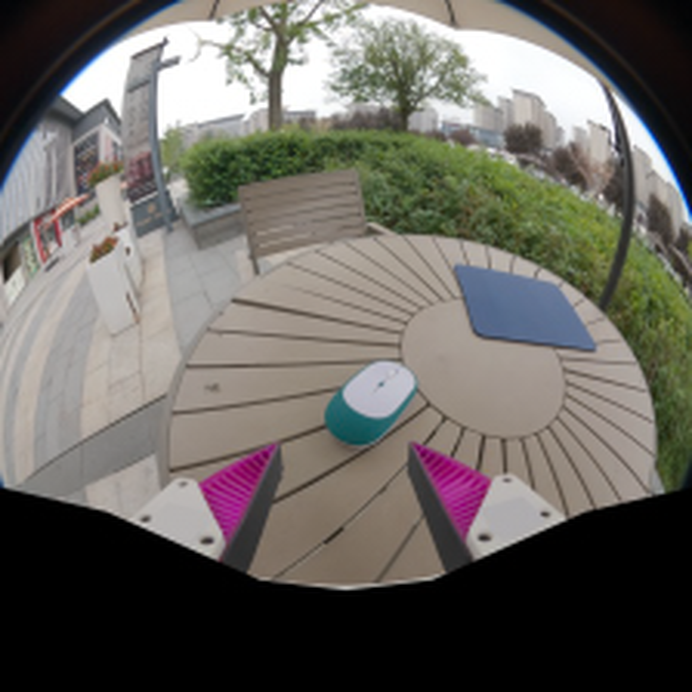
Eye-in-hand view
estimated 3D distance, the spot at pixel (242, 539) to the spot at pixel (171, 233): 172.3in
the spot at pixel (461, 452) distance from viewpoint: 8.6in
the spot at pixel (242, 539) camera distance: 2.7in
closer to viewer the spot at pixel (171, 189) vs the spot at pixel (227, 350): the spot at pixel (227, 350)
